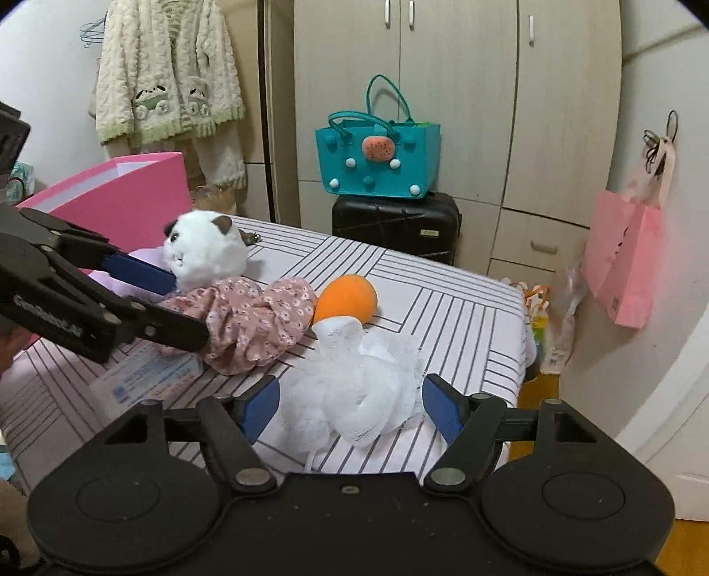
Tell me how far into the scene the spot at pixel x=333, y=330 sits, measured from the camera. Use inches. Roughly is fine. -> 7 in
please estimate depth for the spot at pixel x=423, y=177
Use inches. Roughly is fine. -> 31 in
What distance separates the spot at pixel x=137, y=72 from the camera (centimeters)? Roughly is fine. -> 67 cm
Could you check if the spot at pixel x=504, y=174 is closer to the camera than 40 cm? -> no
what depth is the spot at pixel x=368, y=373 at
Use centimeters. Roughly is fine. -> 16 cm
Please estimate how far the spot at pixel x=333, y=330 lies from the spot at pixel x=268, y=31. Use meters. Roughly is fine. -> 1.27 m
